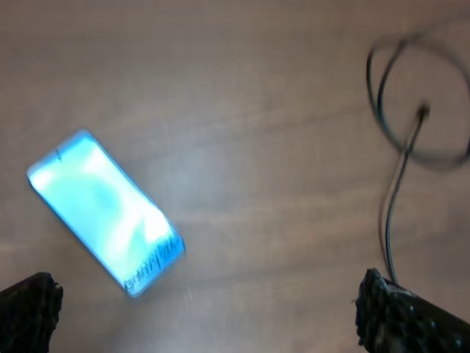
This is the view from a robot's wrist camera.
the slim blue phone offset from gripper (L/R) (metres; positive means right): -0.101
